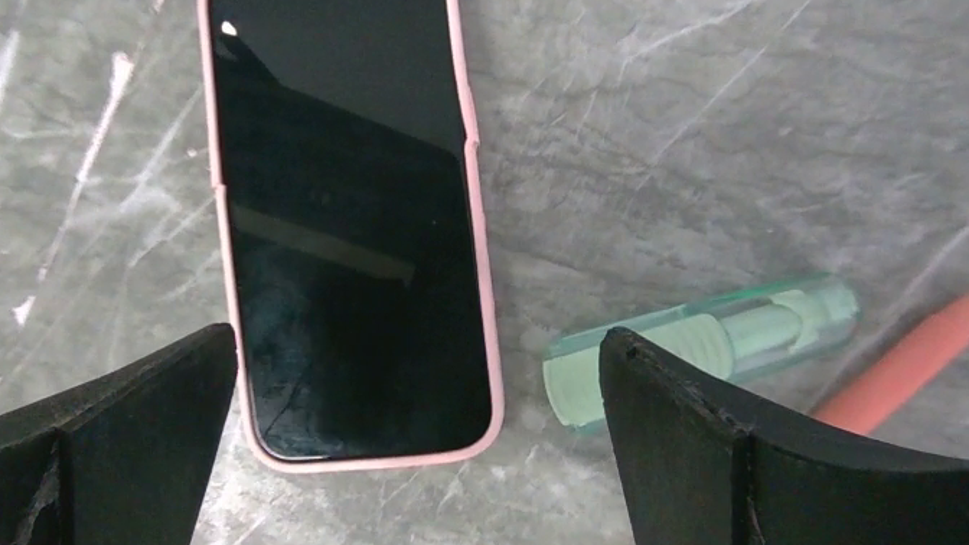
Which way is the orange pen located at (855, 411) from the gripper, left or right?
Right.
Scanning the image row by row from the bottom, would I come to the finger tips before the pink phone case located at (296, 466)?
No.
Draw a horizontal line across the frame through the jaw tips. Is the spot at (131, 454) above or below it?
Below.
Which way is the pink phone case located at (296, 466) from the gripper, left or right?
Left.
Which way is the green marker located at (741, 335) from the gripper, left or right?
Right.
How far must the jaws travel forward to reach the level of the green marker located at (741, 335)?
About 0.4 in.
